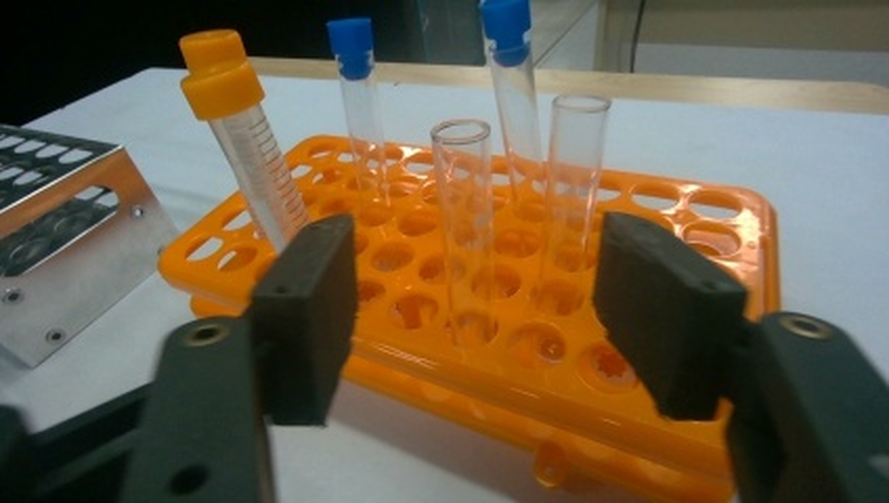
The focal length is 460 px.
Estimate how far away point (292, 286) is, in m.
0.075
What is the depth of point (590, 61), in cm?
213.0
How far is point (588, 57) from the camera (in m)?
2.167
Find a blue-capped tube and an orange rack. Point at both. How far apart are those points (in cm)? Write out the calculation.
Blue-capped tube: at (351, 32), depth ≈ 16.6 cm
Orange rack: at (541, 388), depth ≈ 13.2 cm
Offset in the image plane ≈ 13.6 cm
Depth offset = 16.6 - 13.2 = 3.4 cm
Total distance = √(offset in the image plane² + depth offset²) = √(13.6² + 3.4²) = 14.0 cm
